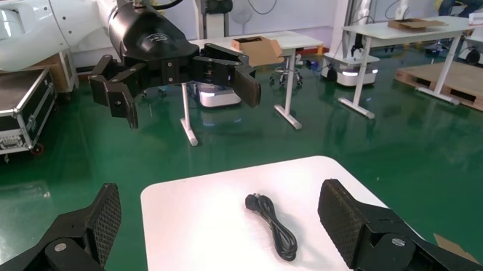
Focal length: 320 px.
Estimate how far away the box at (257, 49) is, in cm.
253.7
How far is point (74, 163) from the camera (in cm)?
251.8
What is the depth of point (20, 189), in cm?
223.1
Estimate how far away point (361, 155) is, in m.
2.407
